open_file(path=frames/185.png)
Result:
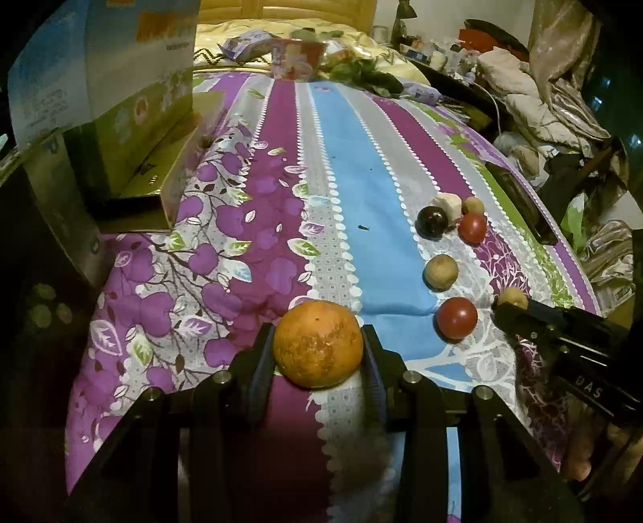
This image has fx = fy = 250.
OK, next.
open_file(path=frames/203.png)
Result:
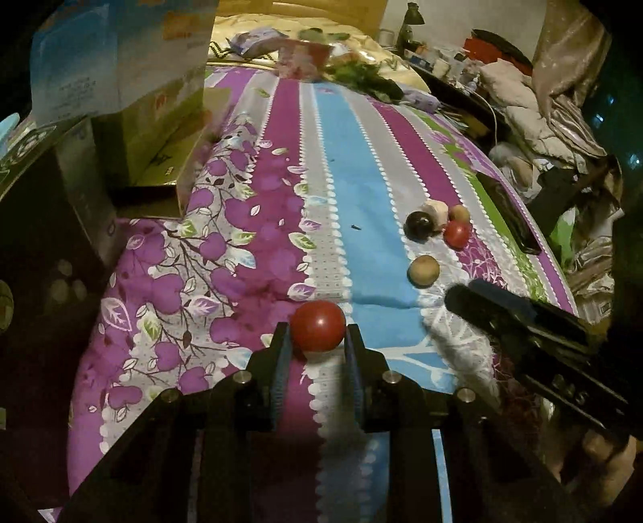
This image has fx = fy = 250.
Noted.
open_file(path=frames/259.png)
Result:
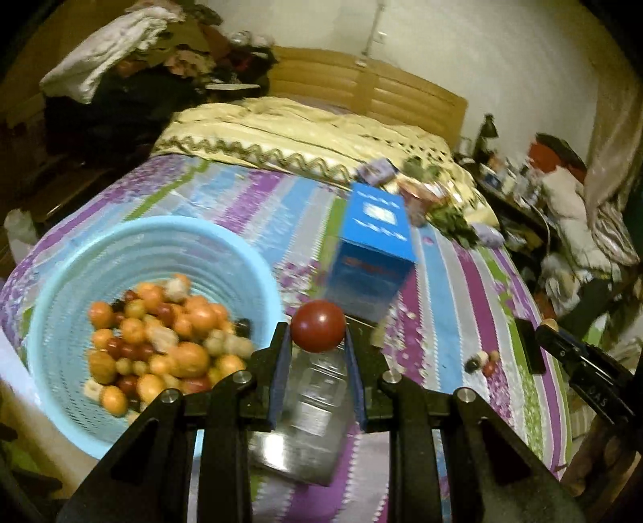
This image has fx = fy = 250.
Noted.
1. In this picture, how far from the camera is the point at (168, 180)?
59.8 cm
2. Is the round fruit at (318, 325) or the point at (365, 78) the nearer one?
the round fruit at (318, 325)
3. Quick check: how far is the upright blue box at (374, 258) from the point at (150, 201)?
58.1 cm
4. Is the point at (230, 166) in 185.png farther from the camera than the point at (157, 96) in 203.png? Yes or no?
yes
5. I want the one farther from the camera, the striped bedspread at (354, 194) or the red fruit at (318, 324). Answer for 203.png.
the striped bedspread
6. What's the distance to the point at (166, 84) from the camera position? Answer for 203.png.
11.3 cm
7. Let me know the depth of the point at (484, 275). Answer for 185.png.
17.0 cm
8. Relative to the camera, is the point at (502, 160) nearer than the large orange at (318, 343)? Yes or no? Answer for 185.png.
no
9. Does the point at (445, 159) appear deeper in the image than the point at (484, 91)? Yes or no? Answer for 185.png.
no
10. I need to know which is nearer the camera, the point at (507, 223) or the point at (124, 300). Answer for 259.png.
the point at (124, 300)
